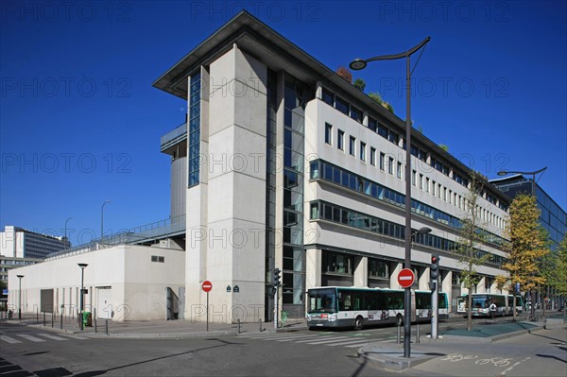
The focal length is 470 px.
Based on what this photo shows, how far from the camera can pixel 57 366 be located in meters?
13.4

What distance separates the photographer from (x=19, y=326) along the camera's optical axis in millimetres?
34156

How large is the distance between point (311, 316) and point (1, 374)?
63.0 ft

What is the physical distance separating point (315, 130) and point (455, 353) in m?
26.3

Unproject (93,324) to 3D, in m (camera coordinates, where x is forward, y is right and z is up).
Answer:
(33.75, -13.61, -9.73)

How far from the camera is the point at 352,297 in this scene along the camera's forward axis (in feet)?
96.0

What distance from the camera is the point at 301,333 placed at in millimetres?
26766

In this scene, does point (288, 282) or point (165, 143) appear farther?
point (165, 143)

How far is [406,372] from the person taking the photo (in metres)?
12.3

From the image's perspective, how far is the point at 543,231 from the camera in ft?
140

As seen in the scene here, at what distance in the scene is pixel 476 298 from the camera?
50062 millimetres

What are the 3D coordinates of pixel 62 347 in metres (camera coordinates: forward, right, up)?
(18.73, -8.76, -6.30)

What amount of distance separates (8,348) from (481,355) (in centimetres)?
1751

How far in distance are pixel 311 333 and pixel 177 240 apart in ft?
66.9

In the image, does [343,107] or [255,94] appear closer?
[255,94]

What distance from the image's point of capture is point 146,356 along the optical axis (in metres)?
15.2

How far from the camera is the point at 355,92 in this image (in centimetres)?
4456

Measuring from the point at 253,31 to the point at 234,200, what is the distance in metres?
12.5

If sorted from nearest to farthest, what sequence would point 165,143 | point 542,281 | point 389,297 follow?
1. point 389,297
2. point 542,281
3. point 165,143

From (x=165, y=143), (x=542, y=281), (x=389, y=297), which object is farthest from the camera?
(x=165, y=143)

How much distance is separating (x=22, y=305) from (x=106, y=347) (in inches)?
2071

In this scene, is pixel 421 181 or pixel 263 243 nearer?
pixel 263 243

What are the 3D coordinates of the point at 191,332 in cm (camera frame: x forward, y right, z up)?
(2548, -497, -775)
